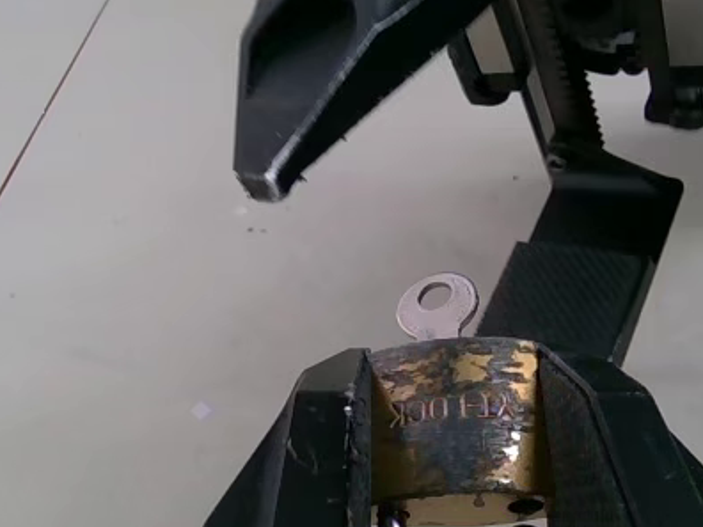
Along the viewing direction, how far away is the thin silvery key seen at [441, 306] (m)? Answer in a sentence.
The thin silvery key seen at [441, 306] lies at roughly 0.117 m from the camera.
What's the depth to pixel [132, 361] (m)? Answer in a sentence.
Measured from the camera, pixel [132, 361] is 0.222 m away.
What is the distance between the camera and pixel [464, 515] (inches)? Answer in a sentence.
In camera coordinates, pixel [464, 515] has a depth of 3.6 in.
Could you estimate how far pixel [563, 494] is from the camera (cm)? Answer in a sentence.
Measured from the camera, pixel [563, 494] is 8.0 cm away.
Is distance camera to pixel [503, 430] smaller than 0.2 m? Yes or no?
yes
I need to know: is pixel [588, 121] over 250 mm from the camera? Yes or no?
no
